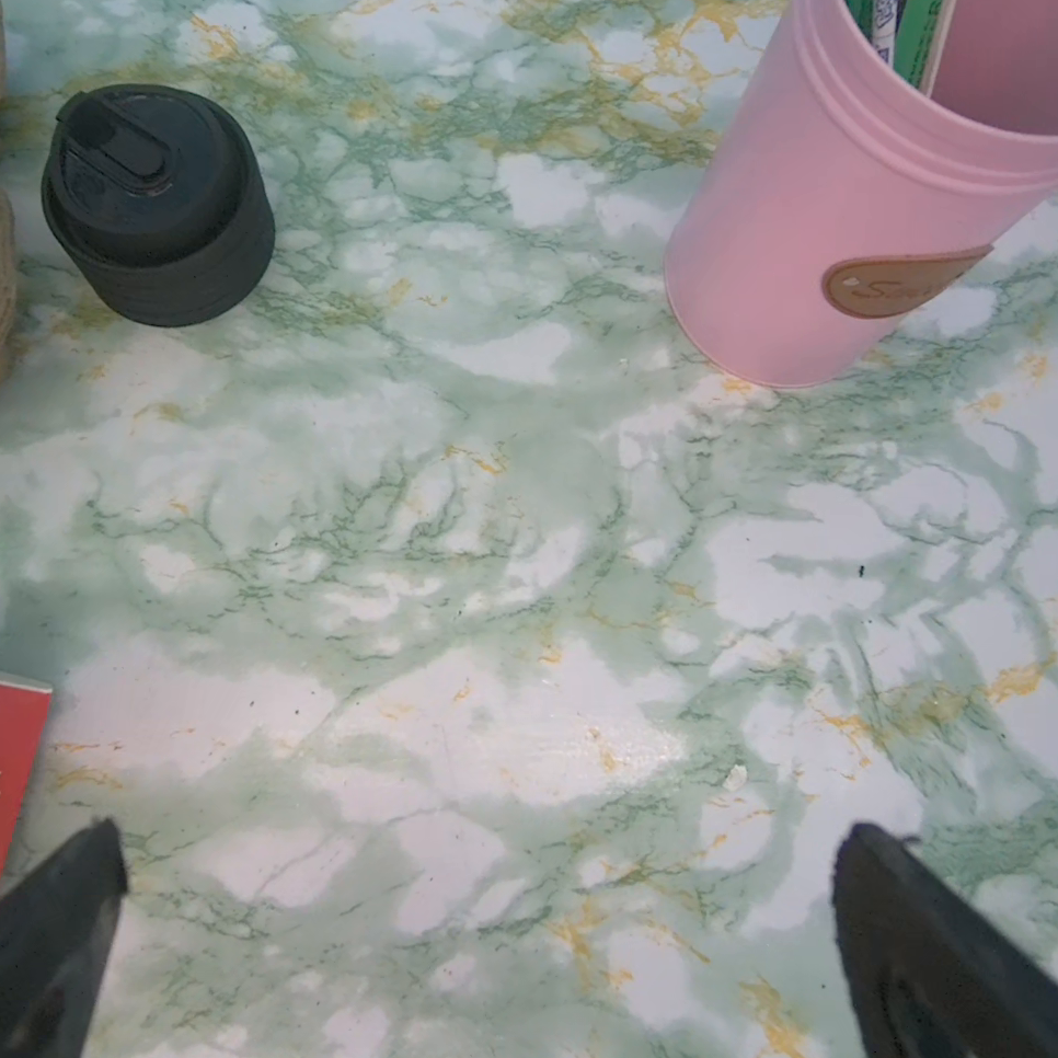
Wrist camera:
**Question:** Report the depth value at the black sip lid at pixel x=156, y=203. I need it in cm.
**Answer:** Depth: 29.5 centimeters.

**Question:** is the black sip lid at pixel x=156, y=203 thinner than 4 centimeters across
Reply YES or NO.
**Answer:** NO

